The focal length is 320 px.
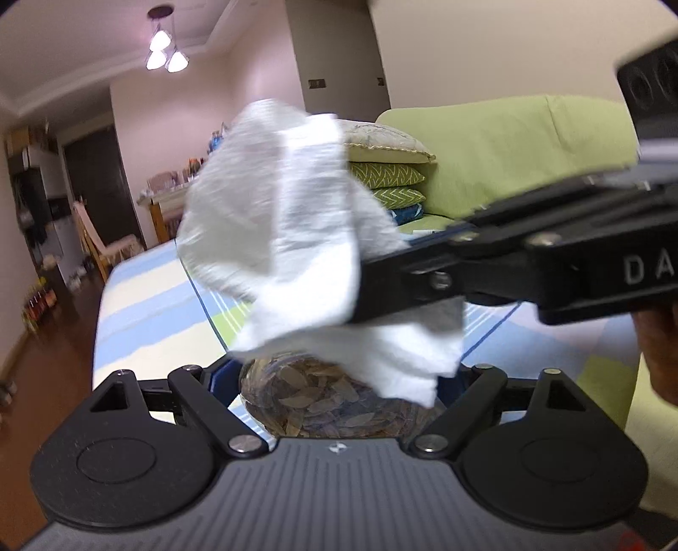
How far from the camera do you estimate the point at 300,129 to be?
104mm

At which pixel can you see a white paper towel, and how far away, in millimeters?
(288, 237), 103 millimeters

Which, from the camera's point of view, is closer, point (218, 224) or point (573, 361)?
point (218, 224)

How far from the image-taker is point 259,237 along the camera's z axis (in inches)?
4.48

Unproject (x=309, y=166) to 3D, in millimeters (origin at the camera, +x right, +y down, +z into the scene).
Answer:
(-11, -36, 100)

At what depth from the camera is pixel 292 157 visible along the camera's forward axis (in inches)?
3.97

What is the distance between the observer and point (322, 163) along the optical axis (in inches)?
3.93

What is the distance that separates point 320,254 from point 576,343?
208 mm

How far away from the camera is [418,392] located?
4.18 inches

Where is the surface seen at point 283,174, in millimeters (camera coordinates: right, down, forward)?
(-20, -34, 102)

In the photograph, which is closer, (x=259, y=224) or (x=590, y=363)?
(x=259, y=224)

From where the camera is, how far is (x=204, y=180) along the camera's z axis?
0.358 feet

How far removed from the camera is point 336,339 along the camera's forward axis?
4.46 inches

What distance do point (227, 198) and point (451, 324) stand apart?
9.5cm

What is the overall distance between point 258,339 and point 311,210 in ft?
0.15

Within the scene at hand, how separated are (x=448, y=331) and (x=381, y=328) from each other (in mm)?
25

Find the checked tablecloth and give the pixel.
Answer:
(148,305)

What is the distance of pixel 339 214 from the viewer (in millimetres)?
101

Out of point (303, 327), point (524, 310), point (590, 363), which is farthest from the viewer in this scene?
point (524, 310)
